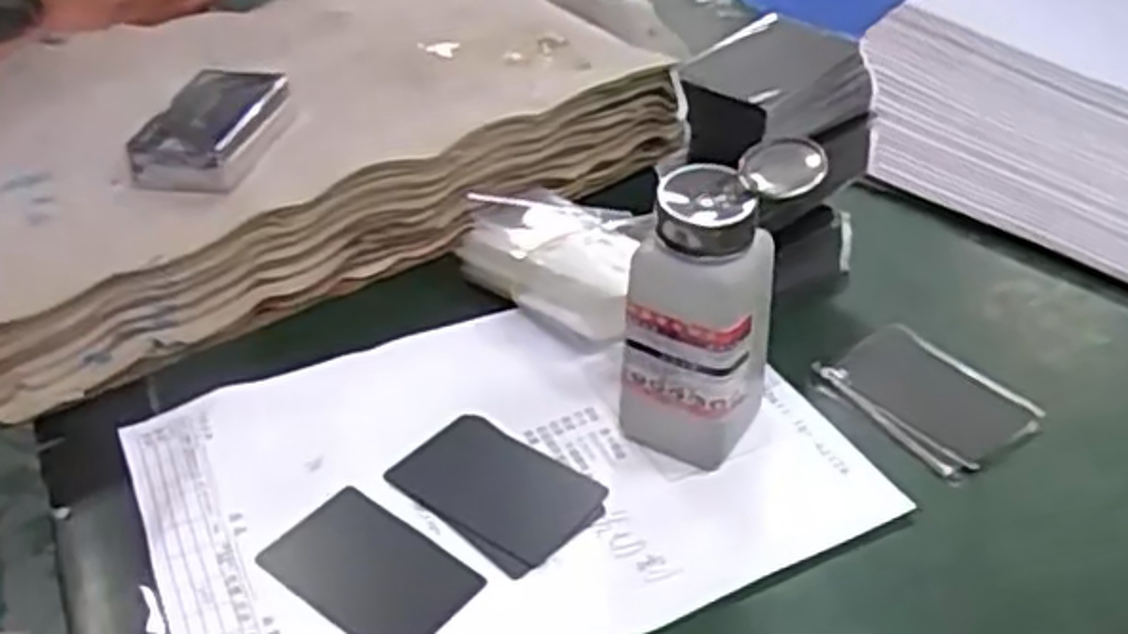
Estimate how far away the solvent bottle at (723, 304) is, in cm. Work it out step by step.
Opposite edges: (780, 138), (686, 464)
True size ≈ 14.7 cm
Size in pixels = √((780 − 686)² + (464 − 138)²) = 339 px
Focal length ≈ 1090 px
Distance = focal length × true size / size in pixels = 1090 × 14.7 / 339 = 47.3 cm
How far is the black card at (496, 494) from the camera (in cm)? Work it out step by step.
Opposite edges: (432, 435), (569, 540)
True size ≈ 7.7 cm
Size in pixels = √((569 − 432)² + (540 − 435)²) = 173 px
Distance = focal length × true size / size in pixels = 1090 × 7.7 / 173 = 48.5 cm
